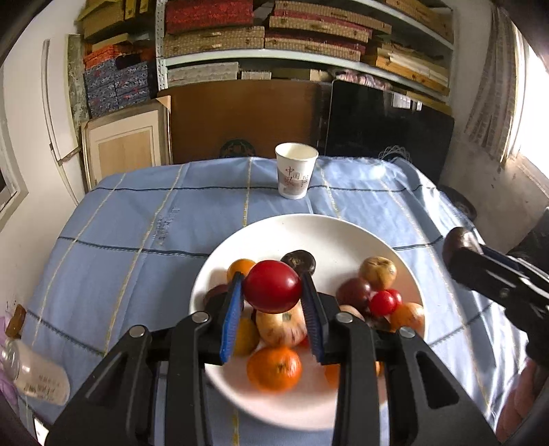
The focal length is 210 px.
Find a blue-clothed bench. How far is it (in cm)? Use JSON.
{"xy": [137, 220], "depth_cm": 31.6}
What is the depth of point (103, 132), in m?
0.856
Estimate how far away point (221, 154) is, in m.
1.133
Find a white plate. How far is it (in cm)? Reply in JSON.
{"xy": [329, 233], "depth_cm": 28.2}
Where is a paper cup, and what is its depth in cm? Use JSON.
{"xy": [295, 175], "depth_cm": 33.9}
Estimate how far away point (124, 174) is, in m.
0.422
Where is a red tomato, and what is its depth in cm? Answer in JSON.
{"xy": [272, 286], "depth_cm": 10.6}
